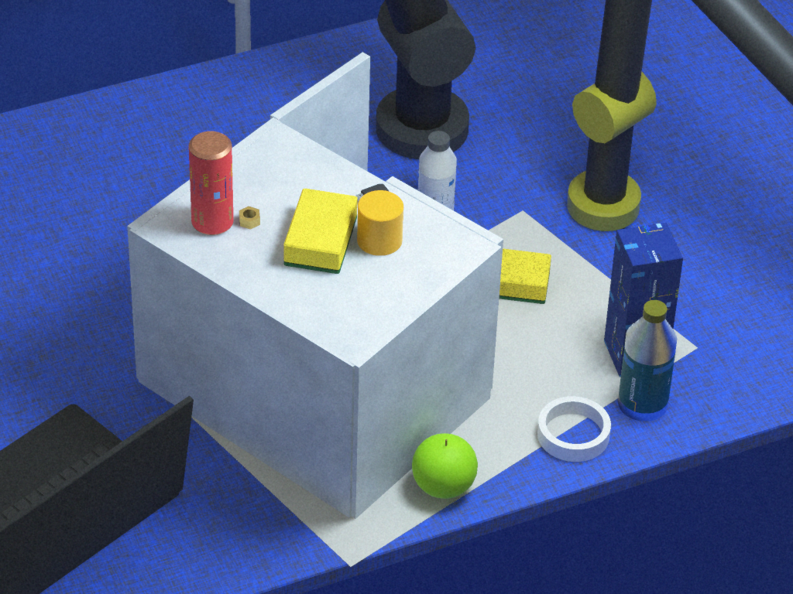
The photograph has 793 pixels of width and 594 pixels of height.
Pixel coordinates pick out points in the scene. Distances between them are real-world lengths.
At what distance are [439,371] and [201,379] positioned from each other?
312 mm

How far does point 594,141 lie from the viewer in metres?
3.718

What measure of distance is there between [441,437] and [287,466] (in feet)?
0.666

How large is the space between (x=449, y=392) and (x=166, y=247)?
16.25 inches

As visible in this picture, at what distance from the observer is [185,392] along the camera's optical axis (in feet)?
11.469

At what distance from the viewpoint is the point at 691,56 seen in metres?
4.081

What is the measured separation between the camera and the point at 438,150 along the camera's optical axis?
3724mm

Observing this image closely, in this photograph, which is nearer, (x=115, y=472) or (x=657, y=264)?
(x=115, y=472)

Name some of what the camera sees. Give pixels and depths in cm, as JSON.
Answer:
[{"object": "sponge", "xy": [320, 230], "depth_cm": 332.2}]

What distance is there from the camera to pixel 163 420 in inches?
127.70

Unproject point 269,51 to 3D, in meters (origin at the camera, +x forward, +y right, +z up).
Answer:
(4.064, -0.192, 0.373)

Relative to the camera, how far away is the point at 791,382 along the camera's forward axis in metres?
3.592

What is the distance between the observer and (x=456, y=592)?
4.319 m

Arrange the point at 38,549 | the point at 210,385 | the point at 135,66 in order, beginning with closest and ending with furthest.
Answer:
1. the point at 38,549
2. the point at 210,385
3. the point at 135,66

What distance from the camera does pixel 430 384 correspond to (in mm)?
3387

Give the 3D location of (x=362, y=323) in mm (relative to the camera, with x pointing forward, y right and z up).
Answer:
(3259, -42, -33)

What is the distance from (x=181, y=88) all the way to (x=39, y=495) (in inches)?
32.81

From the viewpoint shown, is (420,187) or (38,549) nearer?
(38,549)
